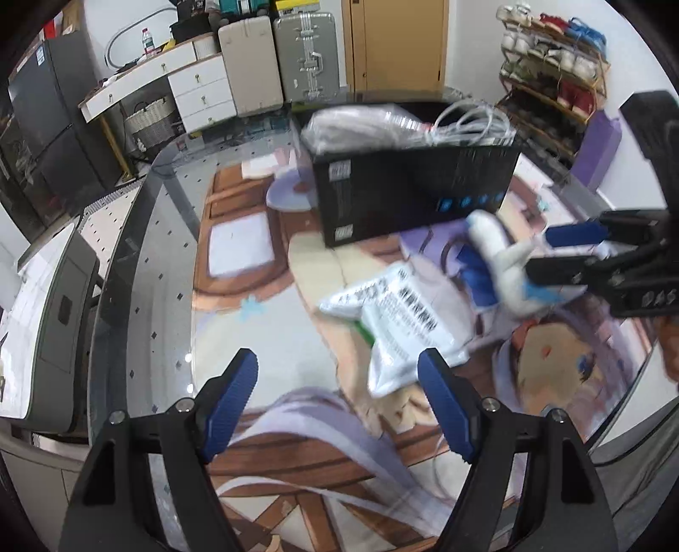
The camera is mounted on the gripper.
i need the depth for pixel [340, 137]
A. 7.5 inches B. 4.9 inches
B.
What is the depth value of pixel [330, 119]?
A. 8.0 inches B. 4.7 inches
B.
If I'm looking through this camera, how far away is pixel [327, 502]?
A. 0.9 inches B. 3.9 inches C. 1.9 inches
B.
Which has more distance from the camera: pixel [245, 176] or pixel [350, 308]?
A. pixel [245, 176] B. pixel [350, 308]
A.
How much is the distance from pixel [371, 159] to pixel [330, 119]?
A. 0.7 inches B. 1.3 inches
B.
